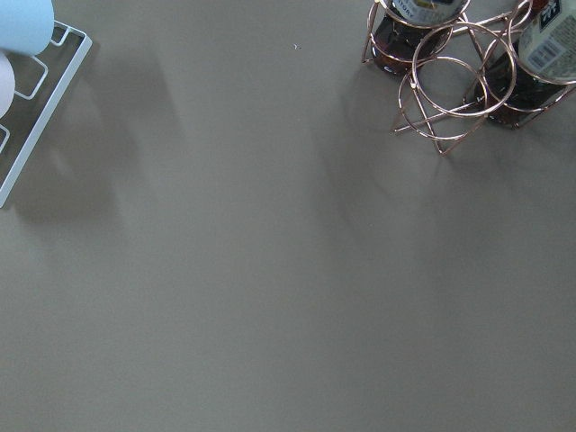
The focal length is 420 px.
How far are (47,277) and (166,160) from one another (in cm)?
18.2

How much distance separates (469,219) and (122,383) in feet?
1.321

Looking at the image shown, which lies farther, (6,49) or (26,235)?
(26,235)

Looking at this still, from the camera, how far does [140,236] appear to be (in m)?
0.461

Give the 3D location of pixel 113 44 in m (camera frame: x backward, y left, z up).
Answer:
(-0.502, 0.210, 0.209)

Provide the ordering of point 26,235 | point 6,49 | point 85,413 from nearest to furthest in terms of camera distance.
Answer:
1. point 6,49
2. point 85,413
3. point 26,235

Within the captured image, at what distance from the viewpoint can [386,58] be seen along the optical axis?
439 millimetres

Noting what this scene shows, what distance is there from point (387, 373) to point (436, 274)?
0.367 feet

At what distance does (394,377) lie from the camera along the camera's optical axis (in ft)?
1.382

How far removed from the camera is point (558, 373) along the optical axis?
413 millimetres

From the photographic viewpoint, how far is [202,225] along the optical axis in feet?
1.506

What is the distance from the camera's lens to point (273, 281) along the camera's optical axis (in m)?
0.444

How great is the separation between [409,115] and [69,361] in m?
0.454

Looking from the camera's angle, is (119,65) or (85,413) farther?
(119,65)

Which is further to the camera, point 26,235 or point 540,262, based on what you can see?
point 26,235

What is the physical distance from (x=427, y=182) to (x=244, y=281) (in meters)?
0.225

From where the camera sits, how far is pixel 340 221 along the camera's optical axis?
451mm

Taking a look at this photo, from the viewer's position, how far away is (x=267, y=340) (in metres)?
0.434

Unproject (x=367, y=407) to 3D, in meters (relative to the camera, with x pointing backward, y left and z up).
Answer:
(-0.418, -0.079, -0.189)

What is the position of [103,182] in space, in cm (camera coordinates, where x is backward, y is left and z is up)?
(-47.4, 20.9, 4.1)

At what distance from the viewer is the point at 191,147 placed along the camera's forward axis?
0.475 meters

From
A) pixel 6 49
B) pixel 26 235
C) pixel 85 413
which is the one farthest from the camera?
pixel 26 235

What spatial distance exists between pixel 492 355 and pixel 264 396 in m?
0.234
